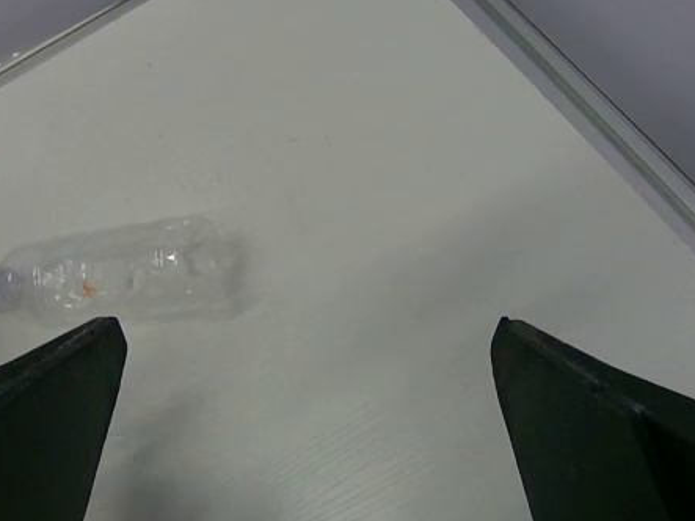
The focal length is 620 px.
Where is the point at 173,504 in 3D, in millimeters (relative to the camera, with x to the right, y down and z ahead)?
(-114, 159, 399)

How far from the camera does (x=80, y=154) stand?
1.736 ft

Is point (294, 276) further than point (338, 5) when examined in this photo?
No

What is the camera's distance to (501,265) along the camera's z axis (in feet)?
1.389

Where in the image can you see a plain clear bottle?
(121,272)

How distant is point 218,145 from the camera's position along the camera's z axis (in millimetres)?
506

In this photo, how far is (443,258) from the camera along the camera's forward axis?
0.433m

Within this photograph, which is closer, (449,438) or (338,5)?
(449,438)

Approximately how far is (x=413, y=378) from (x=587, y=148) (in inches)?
8.08

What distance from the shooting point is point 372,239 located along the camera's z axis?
44.8 centimetres

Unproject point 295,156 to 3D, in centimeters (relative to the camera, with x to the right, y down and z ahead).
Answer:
(-4.2, -8.3, 48.8)

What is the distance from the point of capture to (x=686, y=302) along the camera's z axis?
39.4 centimetres

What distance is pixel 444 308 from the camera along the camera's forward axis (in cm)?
41.9

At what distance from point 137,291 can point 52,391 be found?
0.371 m

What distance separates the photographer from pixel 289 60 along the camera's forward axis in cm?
52.8

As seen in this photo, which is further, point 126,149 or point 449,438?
point 126,149

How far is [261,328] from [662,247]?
0.271m

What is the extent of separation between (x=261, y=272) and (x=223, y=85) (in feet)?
0.607
